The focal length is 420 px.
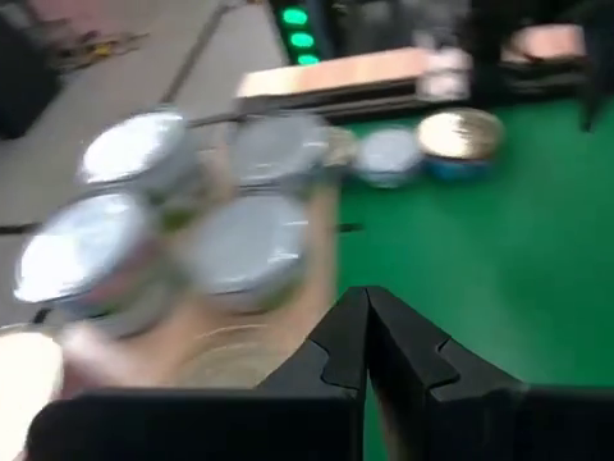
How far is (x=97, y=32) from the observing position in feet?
12.00

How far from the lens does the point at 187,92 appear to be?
2.65 metres

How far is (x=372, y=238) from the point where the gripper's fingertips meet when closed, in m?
0.36

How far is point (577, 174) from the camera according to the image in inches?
17.13

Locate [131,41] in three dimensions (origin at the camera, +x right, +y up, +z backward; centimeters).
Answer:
(-141.5, 152.3, -342.3)

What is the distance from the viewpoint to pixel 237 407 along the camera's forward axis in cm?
3.4

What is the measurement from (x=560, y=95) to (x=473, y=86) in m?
0.11

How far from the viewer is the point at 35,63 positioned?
292.4cm

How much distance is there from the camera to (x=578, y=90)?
504mm

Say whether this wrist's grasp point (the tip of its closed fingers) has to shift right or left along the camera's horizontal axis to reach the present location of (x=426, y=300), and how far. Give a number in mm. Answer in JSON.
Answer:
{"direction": "right", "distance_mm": 101}

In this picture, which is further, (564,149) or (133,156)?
(564,149)

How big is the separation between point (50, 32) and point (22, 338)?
4163mm

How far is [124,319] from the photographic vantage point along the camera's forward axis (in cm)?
27.4

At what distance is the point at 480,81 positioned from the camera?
0.53 metres

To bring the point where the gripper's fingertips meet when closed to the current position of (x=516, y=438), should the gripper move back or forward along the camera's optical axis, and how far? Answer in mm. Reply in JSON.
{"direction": "back", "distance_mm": 73}

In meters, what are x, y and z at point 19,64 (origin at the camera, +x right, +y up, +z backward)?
(-1.880, 1.086, -2.818)

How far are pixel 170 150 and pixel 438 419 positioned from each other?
0.967 ft

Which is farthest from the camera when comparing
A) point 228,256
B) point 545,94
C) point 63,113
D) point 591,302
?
point 63,113

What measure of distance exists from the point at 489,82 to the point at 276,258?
1.407ft

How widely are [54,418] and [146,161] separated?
0.29 metres

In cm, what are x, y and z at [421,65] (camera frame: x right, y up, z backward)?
(17.4, 25.0, -62.1)

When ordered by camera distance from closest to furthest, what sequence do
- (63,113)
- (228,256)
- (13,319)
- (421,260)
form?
(228,256), (421,260), (13,319), (63,113)

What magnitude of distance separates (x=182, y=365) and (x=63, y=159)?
2.68 m

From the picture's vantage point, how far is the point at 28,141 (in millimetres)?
2798

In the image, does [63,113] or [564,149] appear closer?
[564,149]

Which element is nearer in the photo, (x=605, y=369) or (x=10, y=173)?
(x=605, y=369)

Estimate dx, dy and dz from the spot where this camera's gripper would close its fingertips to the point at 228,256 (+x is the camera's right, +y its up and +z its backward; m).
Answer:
(-0.067, 0.003, -0.160)
